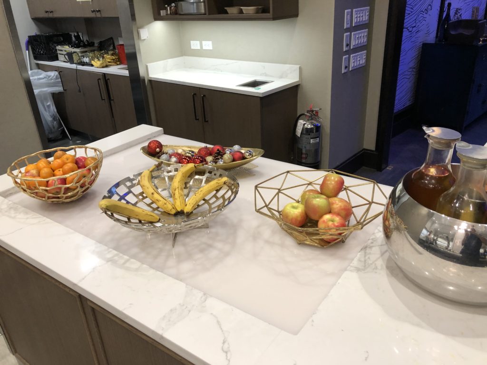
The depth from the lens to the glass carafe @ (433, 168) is 1.54 m.
